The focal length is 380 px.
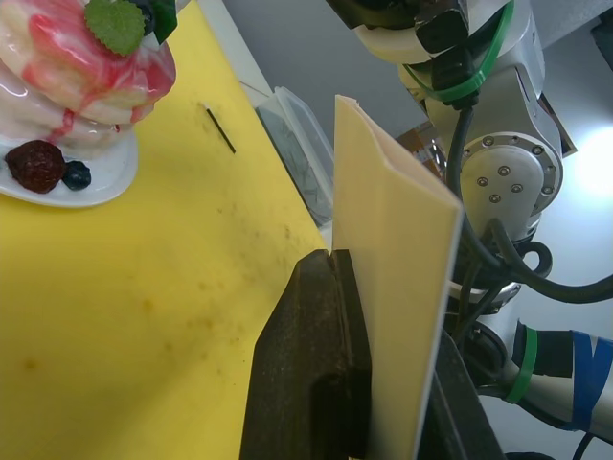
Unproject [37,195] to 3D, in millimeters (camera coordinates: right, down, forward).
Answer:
(-105, -14, 147)

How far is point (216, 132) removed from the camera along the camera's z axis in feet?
1.161

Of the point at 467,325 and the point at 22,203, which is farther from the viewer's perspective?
the point at 467,325

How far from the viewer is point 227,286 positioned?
0.827 ft

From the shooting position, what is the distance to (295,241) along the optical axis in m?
0.396

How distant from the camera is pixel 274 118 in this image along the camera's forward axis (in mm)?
502

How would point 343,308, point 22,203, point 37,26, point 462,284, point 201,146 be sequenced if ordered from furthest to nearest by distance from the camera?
point 201,146
point 462,284
point 22,203
point 37,26
point 343,308

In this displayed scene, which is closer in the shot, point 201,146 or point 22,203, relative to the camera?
point 22,203

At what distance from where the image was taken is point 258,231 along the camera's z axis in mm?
332

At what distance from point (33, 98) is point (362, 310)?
0.143m

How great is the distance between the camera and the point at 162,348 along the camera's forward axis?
0.180 metres

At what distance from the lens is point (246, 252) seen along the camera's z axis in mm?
298

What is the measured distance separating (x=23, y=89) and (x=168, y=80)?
60 mm

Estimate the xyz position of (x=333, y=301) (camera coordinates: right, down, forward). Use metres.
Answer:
(0.005, 0.012, 0.066)

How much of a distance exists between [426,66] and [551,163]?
0.085 meters

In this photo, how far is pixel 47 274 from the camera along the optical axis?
0.150 m

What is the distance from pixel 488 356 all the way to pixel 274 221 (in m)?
0.217
